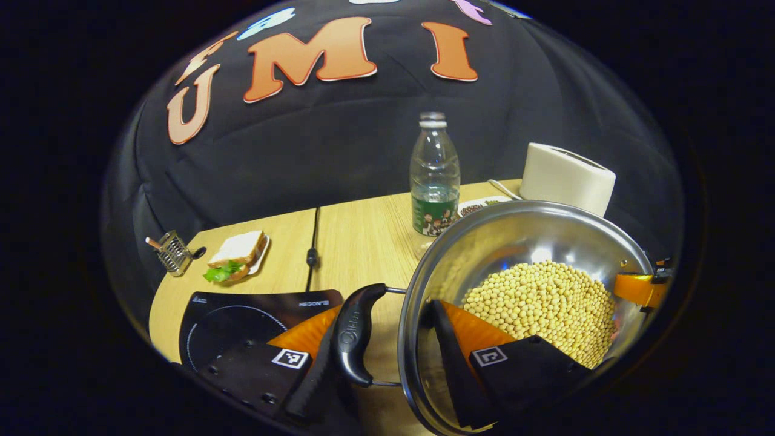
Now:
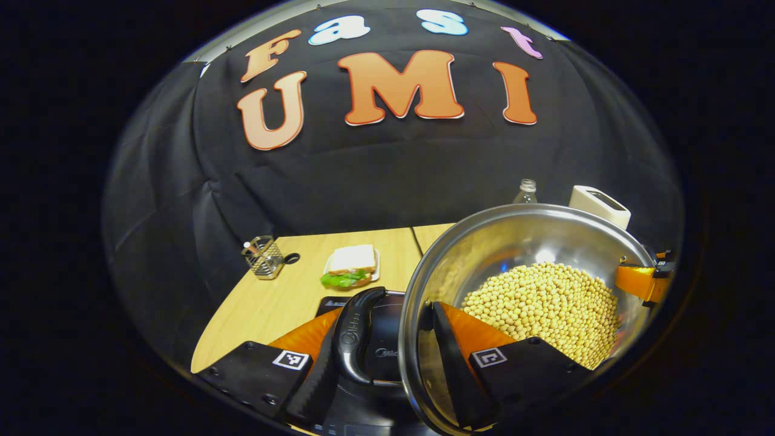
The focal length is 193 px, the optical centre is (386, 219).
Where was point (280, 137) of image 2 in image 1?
[191, 128]
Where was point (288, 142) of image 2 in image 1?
[197, 131]
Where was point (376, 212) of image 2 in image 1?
[283, 196]
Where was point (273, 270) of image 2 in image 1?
[179, 266]
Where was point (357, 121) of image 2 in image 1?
[254, 97]
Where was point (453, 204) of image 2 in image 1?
[373, 174]
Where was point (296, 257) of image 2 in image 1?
[204, 251]
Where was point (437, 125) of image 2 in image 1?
[345, 86]
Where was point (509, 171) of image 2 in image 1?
hidden
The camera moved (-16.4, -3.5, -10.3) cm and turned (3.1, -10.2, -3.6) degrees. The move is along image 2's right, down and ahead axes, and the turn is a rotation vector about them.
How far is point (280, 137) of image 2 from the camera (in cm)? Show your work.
Match in image 1: (191, 128)
Lens distortion: too large to triangulate
Depth ≈ 50.4 cm
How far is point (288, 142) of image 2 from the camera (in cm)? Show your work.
Match in image 1: (197, 131)
Lens distortion: too large to triangulate
Depth ≈ 51.4 cm
